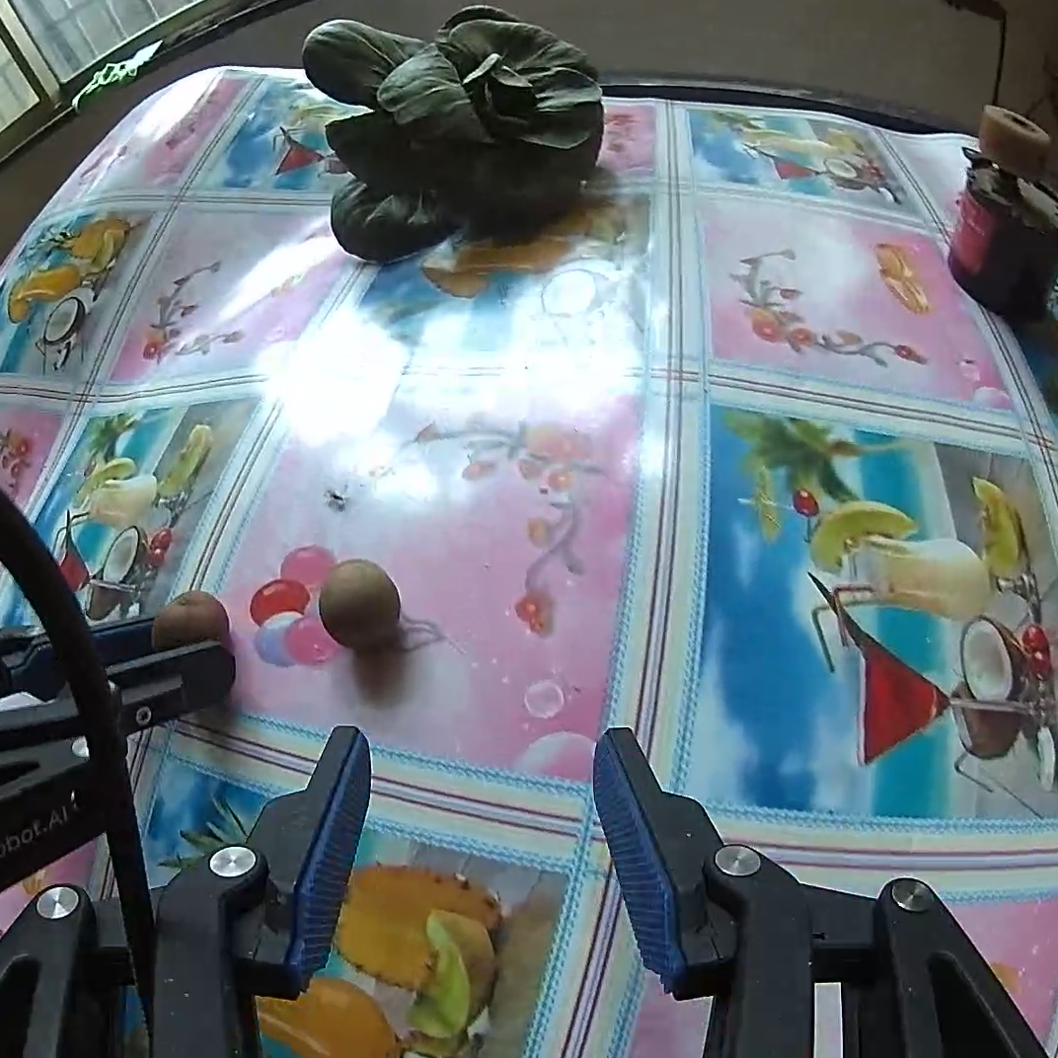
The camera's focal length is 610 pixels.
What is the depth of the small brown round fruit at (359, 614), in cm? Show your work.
True size ≈ 2.4 cm
Edges: (359, 560), (359, 649)
Size in the image = 649 - 560 = 89 px
Distance from the camera = focal length × true size / size in the image = 610 × 2.4 / 89 = 16.4 cm
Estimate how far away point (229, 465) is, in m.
0.221
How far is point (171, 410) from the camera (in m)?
0.251
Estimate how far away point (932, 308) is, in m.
0.182
